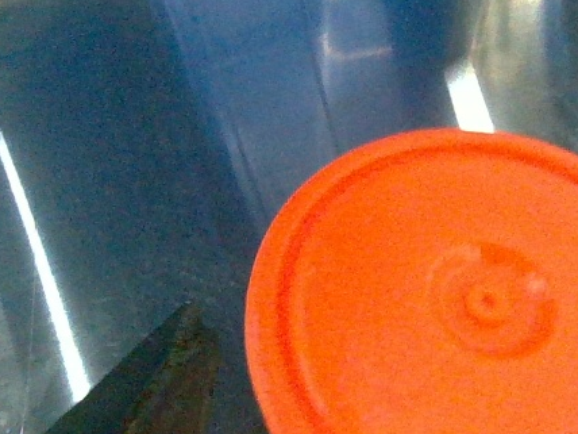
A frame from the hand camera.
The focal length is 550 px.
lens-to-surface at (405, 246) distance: 6.4 cm
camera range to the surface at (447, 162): 6.7 cm
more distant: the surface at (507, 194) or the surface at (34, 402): The surface at (34, 402)
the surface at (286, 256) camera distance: 6.6 cm
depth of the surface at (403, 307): 6.3 cm
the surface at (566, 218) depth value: 6.3 cm
